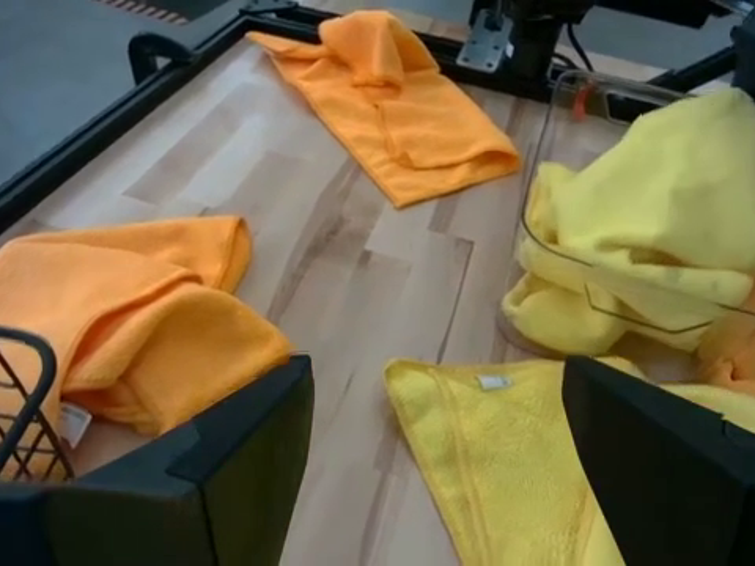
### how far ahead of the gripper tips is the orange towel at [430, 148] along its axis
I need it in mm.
I'd say 435 mm.

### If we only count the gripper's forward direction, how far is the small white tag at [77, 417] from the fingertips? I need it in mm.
About 139 mm, forward only.

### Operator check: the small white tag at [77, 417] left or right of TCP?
For the small white tag at [77, 417], it's left.

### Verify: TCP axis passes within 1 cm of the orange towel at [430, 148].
no

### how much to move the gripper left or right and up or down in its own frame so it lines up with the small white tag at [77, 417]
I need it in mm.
Move 184 mm to the left and 106 mm down.

